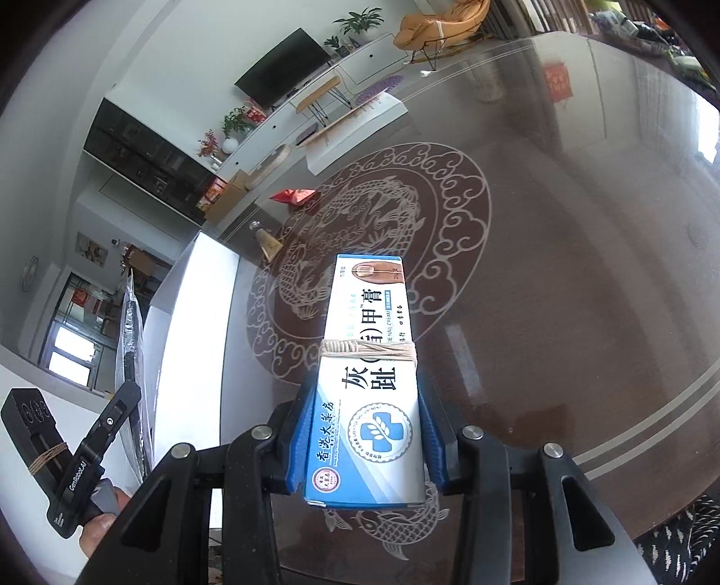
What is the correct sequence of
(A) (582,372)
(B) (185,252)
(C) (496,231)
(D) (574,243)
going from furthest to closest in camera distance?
(B) (185,252) → (C) (496,231) → (D) (574,243) → (A) (582,372)

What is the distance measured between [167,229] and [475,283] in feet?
16.702

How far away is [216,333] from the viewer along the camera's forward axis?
399 mm

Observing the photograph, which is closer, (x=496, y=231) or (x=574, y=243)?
(x=574, y=243)

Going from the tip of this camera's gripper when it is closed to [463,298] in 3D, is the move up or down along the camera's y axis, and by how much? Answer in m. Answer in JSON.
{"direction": "up", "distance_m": 0.045}

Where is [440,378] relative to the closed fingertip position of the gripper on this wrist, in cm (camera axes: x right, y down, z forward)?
(5.4, 1.3, 6.1)

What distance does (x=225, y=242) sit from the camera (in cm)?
63.2

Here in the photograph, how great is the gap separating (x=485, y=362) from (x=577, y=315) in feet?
0.241

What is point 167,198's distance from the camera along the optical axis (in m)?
2.748

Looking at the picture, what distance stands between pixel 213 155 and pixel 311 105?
132.0cm

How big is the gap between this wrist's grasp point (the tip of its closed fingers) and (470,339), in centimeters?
9.7

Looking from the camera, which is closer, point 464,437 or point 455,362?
point 464,437

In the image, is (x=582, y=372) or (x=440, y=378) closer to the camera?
(x=582, y=372)

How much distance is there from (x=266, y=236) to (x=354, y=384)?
399 millimetres

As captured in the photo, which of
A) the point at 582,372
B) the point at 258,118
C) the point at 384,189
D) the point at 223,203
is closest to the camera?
the point at 582,372

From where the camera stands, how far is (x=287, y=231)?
42.4cm

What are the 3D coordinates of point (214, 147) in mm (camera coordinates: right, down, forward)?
(-1715, -1855, 2447)

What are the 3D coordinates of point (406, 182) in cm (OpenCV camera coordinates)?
(5.0, -14.9, 29.9)

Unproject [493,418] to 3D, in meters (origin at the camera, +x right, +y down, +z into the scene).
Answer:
(0.084, 0.071, 0.156)

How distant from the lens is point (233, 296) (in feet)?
1.487

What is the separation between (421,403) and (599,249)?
18.0cm

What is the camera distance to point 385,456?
0.285ft

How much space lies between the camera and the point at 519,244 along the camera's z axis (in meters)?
0.191

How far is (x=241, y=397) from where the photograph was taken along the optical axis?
0.326 meters

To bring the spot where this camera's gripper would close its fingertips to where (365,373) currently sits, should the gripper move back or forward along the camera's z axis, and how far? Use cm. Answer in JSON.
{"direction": "back", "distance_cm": 1.9}

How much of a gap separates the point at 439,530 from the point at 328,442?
5.14 inches

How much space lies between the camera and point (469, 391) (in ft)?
0.569
